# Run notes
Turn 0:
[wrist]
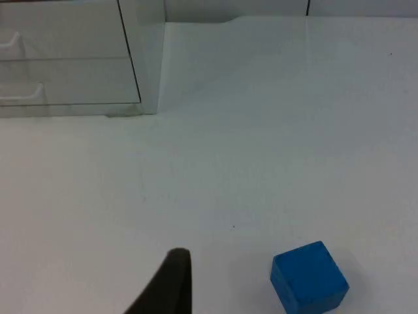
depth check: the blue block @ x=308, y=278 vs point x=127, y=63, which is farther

point x=127, y=63

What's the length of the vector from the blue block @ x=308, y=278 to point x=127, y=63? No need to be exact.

about 0.32 m

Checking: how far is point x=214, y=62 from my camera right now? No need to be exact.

about 0.63 m

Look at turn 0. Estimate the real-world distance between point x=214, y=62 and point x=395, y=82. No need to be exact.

about 0.27 m

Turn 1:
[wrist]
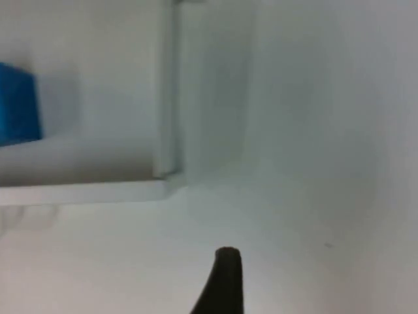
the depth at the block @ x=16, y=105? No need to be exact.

about 0.30 m

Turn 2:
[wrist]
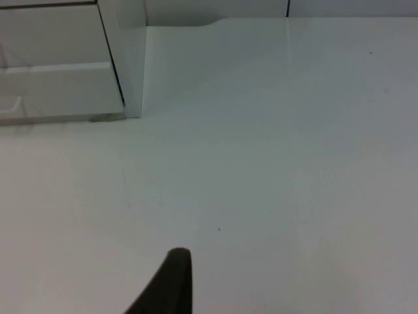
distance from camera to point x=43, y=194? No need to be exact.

about 0.49 m

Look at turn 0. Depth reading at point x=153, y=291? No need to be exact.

about 0.09 m

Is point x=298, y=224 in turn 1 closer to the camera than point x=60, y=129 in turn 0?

yes

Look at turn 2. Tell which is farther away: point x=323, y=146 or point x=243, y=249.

point x=323, y=146

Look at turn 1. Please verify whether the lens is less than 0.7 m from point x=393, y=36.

yes

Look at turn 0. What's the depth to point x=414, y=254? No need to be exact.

about 0.41 m

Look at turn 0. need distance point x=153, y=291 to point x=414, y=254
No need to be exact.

about 0.39 m

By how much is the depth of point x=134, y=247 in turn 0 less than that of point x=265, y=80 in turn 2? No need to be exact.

0.16 m

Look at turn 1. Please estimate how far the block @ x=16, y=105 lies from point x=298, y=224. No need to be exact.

about 0.23 m

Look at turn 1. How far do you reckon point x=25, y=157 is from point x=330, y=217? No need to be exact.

about 0.25 m

